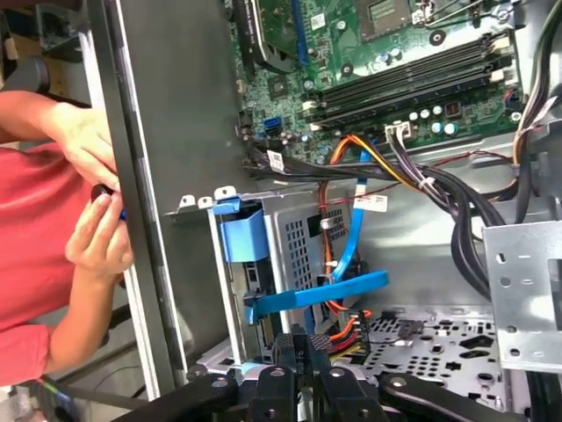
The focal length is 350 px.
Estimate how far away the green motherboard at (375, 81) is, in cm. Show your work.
Actual size ≈ 25.0 cm
Edge pixels: (237, 81), (518, 81)
Size in pixels = 518 - 237 = 281 px
Depth = focal length * actual size / size in pixels = 350 * 25.0 / 281 = 31.1 cm
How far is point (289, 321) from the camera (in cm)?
22.2
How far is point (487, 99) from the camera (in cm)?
25.8
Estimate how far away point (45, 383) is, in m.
0.95
